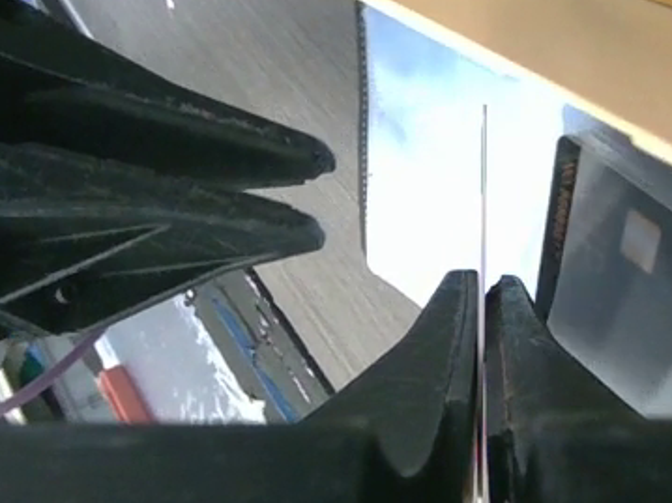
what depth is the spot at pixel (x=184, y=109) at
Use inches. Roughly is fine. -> Roughly 8 in.
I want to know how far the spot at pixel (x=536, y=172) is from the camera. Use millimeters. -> Looks like 173 mm.
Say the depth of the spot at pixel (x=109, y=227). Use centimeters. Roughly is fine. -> Estimated at 20 cm.
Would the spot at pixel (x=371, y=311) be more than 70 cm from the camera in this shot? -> No.
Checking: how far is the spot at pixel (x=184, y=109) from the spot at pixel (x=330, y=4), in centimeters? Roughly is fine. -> Looks like 7 cm.
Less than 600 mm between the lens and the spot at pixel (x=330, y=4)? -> Yes.
